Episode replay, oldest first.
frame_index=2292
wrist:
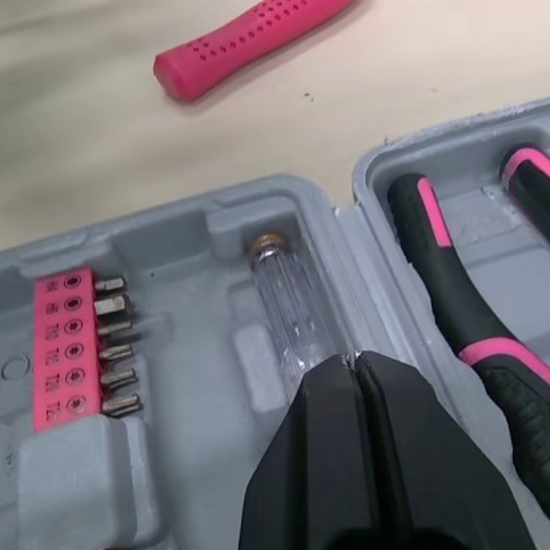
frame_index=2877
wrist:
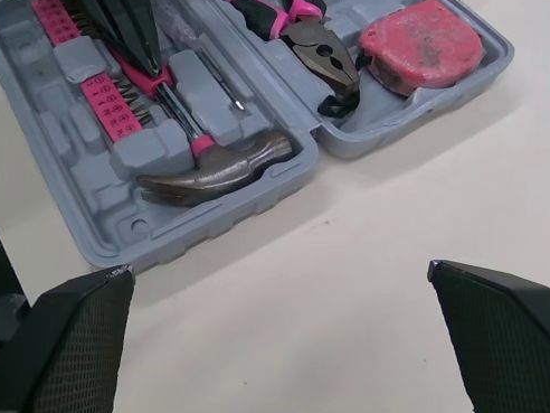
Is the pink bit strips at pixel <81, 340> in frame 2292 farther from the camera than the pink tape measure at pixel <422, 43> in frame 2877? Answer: Nope.
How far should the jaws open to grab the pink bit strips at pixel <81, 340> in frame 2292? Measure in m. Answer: 0.017 meters.
